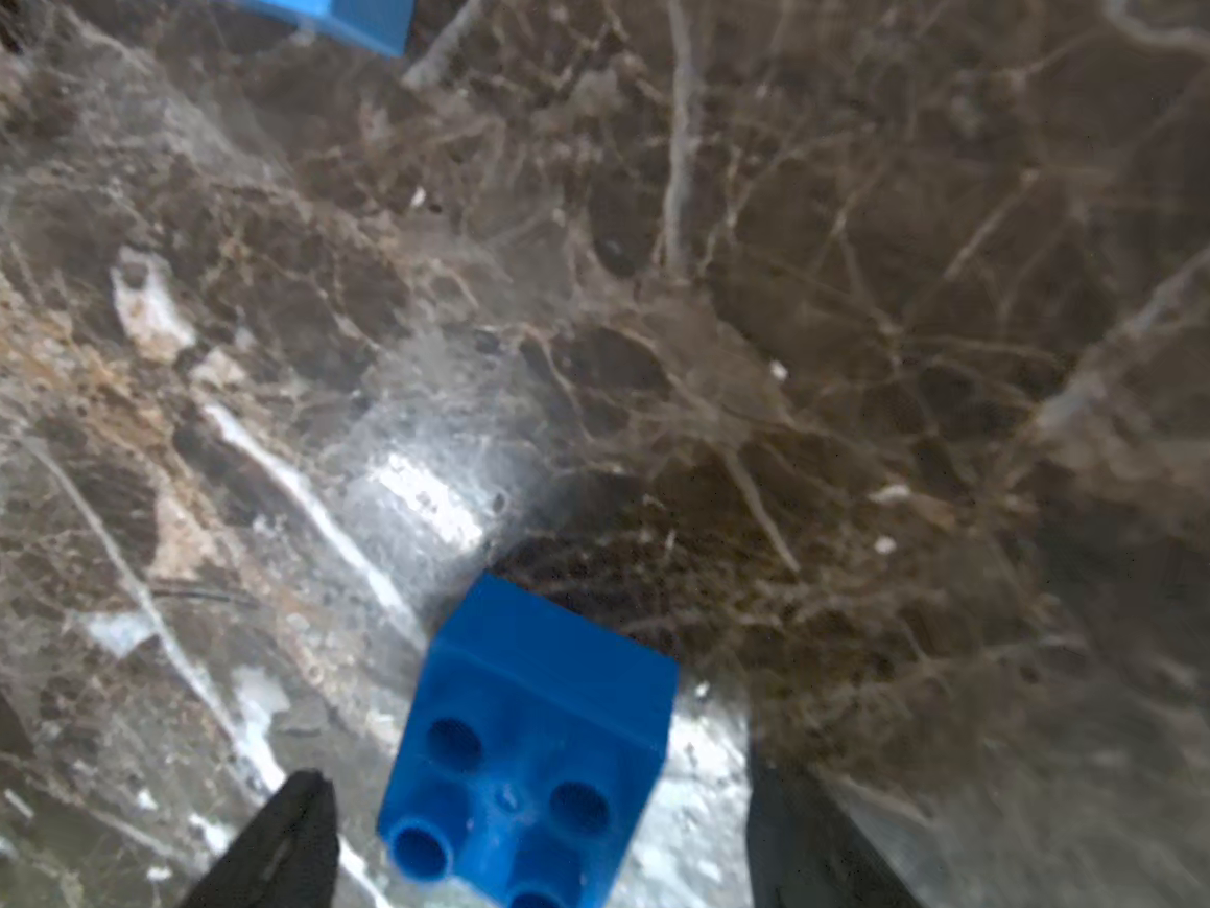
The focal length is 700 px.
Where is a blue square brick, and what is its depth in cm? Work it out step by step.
Location: (531, 753)
Opposite edges: (408, 717), (640, 813)
Size in pixels = √((640 - 408)² + (813 - 717)²) = 251 px
Actual size ≈ 3.0 cm
Distance = focal length · actual size / size in pixels = 700 · 3.0 / 251 = 8.4 cm
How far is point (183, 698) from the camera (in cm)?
12.6
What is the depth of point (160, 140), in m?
0.10
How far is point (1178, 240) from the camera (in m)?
0.08
